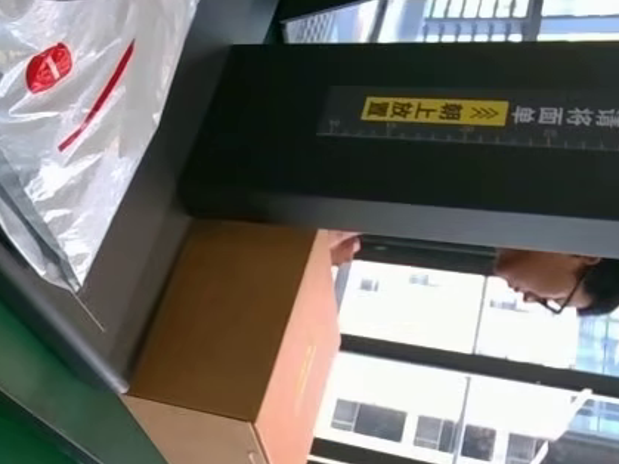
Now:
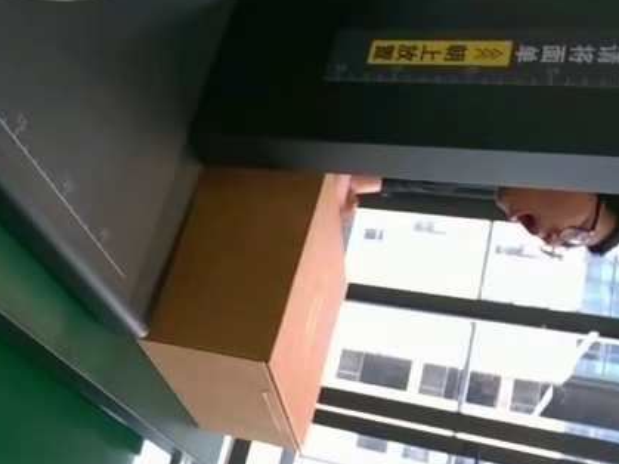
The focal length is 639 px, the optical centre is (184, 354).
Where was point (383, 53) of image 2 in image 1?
[377, 110]
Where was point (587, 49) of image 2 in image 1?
[584, 112]
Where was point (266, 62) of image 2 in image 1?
[259, 115]
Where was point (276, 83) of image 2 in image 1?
[269, 136]
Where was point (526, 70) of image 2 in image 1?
[523, 130]
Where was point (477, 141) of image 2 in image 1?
[474, 200]
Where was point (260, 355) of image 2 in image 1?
[246, 415]
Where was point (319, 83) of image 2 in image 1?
[312, 138]
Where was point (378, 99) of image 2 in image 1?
[372, 156]
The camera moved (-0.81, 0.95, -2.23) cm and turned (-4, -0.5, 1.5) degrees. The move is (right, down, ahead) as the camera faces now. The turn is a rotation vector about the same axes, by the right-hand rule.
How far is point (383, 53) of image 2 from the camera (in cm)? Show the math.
Same point in image 1: (377, 110)
Lens distortion: small
Without the rotation = (377, 110) rotated by (4, 0.5, -1.5) degrees = (382, 51)
Disparity in y = 51 - 53 = -2 px, too small to triangulate
Depth ≈ 44.7 cm
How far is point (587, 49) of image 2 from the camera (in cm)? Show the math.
Same point in image 1: (584, 112)
Lens distortion: small
Without the rotation = (584, 112) rotated by (4, 0.5, -1.5) degrees = (597, 47)
Disparity in x = 597 - 587 = 10 px
Pixels from centre = 597 - 184 = 413 px
Depth = (focal length · move right - pixels from centre · move ahead) / disparity = (639 · (-0.81) - 413 · (-2.23)) / 10 = (-517.59 - (-920.99)) / 10 = 403.4 / 10 = 40.3 cm
